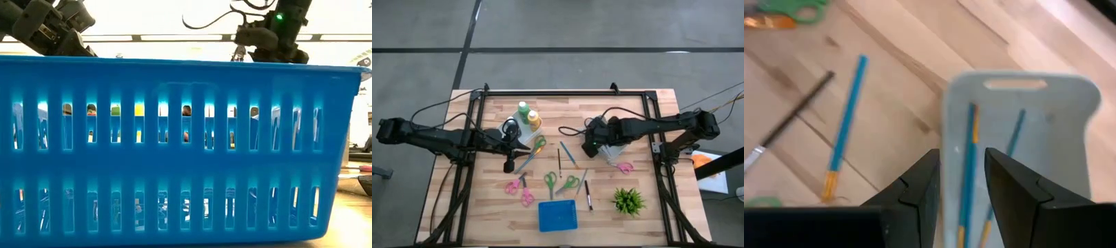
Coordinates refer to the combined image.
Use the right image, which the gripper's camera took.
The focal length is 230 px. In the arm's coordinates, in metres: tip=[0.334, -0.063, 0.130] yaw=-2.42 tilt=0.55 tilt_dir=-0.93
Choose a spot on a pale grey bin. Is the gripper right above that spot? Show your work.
Pale grey bin: at (1057, 158)
Going straight down, the gripper lands at: (950, 165)
Error right in the picture ≈ 0.119 m
Error up in the picture ≈ 0.007 m
Picture right, in the arm's axes = (cos(yaw), sin(yaw)) = (cos(-2.42), sin(-2.42)) = (-0.751, -0.661)
Picture up, in the arm's axes = (-sin(yaw), cos(yaw)) = (0.661, -0.751)
Move = error right * picture right + error up * picture up = 0.119 * (-0.751, -0.661) + 0.007 * (0.661, -0.751) = (-0.085, -0.084) m
Goal = tip + move = (0.334, -0.063) + (-0.085, -0.084) = (0.249, -0.147) m
Length of the move = sqrt((-0.085)^2 + (-0.084)^2) = 0.120 m
Lined up (within 0.02 m)? 0.120 >= 0.02, so no
